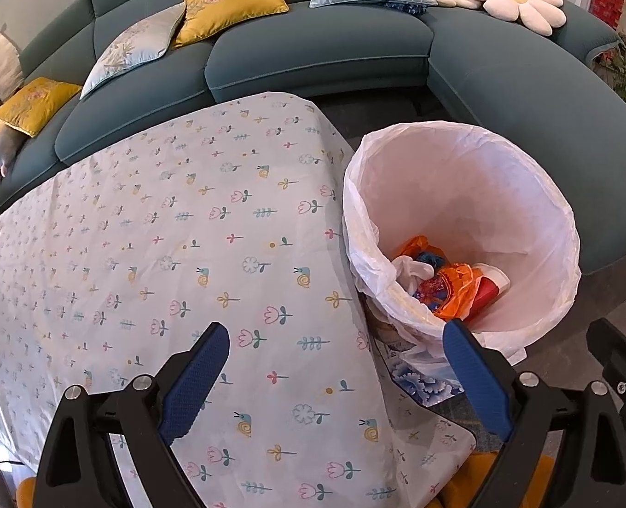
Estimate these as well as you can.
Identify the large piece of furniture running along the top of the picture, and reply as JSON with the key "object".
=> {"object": "sofa"}
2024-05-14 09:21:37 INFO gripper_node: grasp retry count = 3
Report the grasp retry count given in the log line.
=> 3 retries
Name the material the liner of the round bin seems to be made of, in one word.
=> Plastic
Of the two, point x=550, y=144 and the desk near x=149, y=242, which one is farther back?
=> Point x=550, y=144
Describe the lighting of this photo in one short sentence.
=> The scene is lit well enough to see the objects clearly.
